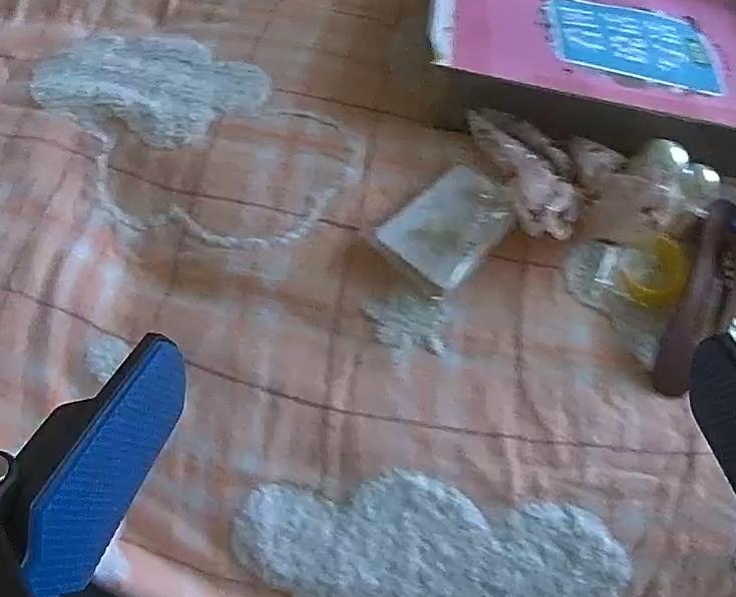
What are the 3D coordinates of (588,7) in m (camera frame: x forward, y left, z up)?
(0.379, -0.155, 0.202)

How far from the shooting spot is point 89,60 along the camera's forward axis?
0.314m

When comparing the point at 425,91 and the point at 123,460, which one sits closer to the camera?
the point at 123,460

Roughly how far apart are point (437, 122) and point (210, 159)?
0.116 meters

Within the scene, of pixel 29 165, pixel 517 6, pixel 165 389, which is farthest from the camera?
pixel 517 6

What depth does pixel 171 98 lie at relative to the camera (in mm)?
302

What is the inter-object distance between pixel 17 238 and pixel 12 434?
0.301ft

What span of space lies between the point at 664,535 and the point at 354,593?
0.412 feet

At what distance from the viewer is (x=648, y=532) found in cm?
22.4

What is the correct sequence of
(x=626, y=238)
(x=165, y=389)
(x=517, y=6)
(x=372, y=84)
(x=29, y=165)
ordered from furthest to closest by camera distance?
(x=517, y=6) → (x=372, y=84) → (x=29, y=165) → (x=626, y=238) → (x=165, y=389)

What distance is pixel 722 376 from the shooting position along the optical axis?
95mm

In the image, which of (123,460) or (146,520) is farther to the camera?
(146,520)

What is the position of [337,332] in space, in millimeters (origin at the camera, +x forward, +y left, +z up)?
(252, 12, -14)

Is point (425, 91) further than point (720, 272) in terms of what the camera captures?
Yes

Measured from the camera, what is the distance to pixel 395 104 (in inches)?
12.33

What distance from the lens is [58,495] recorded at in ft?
0.241

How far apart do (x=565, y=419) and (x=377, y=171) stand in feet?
0.465

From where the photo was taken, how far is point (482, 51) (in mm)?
343

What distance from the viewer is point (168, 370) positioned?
11.0 centimetres

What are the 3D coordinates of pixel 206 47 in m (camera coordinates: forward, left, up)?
(0.326, 0.096, 0.140)

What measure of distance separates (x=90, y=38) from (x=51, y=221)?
0.137 meters

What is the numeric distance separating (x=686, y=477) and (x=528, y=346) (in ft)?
0.299

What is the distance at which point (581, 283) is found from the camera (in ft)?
0.882
